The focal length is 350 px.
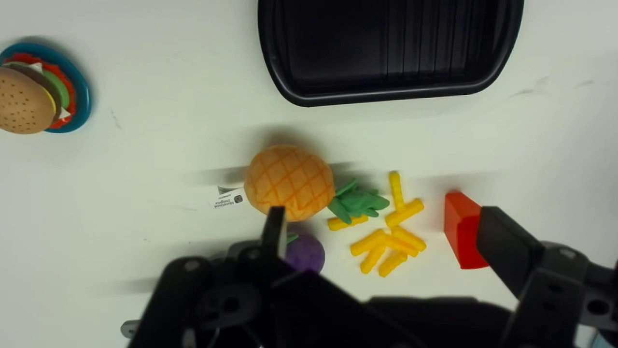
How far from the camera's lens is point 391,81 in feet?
1.289

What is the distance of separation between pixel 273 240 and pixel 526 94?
404 mm

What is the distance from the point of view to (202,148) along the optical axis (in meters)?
0.431

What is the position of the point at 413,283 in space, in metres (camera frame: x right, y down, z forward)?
(0.150, 0.159, 0.520)

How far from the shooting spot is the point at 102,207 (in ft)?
1.526

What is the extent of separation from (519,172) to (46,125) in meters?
0.547

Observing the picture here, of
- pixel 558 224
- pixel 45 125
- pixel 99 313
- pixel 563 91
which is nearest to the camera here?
pixel 45 125

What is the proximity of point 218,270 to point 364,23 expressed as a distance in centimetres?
33.3

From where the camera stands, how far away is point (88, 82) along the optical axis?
0.400 meters

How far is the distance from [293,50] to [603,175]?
1.384ft

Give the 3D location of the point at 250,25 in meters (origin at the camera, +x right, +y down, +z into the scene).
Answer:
(-0.065, -0.160, 0.378)

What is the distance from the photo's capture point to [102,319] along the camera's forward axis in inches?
21.52

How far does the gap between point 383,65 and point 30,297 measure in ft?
1.963

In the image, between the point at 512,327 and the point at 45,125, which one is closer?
the point at 512,327

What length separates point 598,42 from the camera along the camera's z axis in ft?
1.275

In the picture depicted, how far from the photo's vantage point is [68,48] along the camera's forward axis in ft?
1.264

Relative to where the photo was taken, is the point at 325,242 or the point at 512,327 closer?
the point at 512,327

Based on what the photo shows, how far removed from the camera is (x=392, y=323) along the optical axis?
0.256ft

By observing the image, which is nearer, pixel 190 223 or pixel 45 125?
pixel 45 125

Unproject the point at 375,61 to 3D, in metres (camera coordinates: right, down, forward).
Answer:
(0.071, -0.126, 0.390)

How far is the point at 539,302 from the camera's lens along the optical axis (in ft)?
0.281

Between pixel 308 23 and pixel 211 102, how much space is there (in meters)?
0.140

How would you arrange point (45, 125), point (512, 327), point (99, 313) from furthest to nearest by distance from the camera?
1. point (99, 313)
2. point (45, 125)
3. point (512, 327)
